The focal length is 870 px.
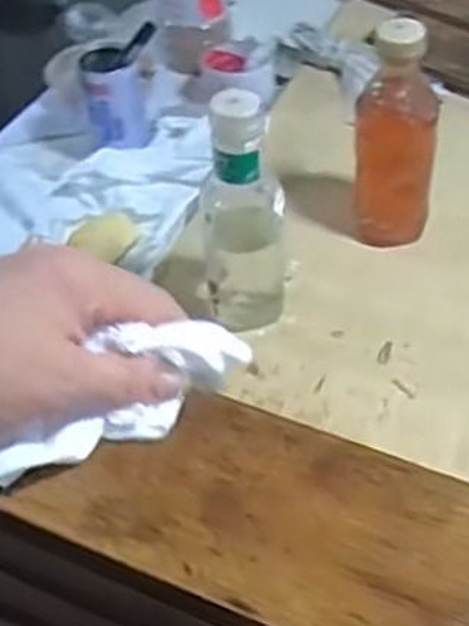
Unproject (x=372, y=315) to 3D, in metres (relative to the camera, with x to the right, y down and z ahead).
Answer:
(0.120, 0.002, 0.748)

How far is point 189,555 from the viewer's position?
0.323m

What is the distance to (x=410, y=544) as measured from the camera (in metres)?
0.319

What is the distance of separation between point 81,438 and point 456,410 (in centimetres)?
39.1

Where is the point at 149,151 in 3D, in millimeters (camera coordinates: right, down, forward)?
(-88, -168, 914)

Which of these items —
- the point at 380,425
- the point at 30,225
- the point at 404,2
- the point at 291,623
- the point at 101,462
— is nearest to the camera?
the point at 291,623

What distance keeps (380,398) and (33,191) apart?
1.441 feet

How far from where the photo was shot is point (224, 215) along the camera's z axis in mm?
675

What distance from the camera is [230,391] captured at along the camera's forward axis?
0.692 meters

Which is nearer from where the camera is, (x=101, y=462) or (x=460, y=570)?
(x=460, y=570)

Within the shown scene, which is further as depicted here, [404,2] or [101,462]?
[404,2]

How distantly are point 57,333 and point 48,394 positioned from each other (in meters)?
0.023

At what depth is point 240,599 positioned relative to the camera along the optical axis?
307 millimetres

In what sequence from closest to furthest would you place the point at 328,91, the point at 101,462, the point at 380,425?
the point at 101,462, the point at 380,425, the point at 328,91

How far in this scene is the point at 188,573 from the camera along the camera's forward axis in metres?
0.317

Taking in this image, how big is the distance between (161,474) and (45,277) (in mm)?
90

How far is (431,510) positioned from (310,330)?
41.3cm

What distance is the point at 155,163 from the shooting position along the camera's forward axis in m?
0.904

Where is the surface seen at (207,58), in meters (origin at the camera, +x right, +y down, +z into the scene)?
(-0.031, -0.299, 1.032)

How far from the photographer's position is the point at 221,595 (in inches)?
12.14

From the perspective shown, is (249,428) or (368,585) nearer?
(368,585)

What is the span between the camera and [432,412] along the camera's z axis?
2.189 feet

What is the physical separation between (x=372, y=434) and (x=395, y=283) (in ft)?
0.565
